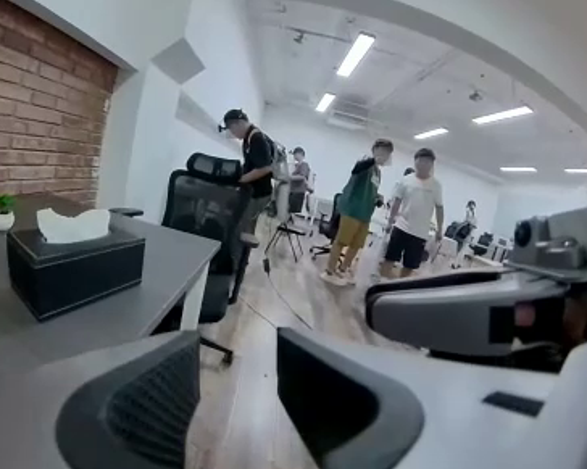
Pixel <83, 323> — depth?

Approx. 0.26 m

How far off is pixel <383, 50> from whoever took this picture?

Approx. 2.91 m

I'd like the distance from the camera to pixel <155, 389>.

Approx. 0.07 m

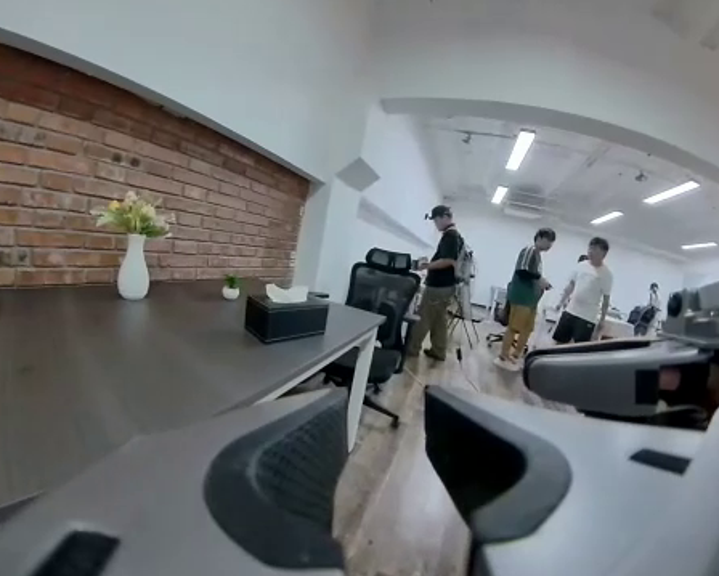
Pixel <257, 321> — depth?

Approx. 0.62 m

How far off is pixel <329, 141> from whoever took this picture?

Approx. 1.46 m

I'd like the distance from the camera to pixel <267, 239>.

Approx. 1.41 m

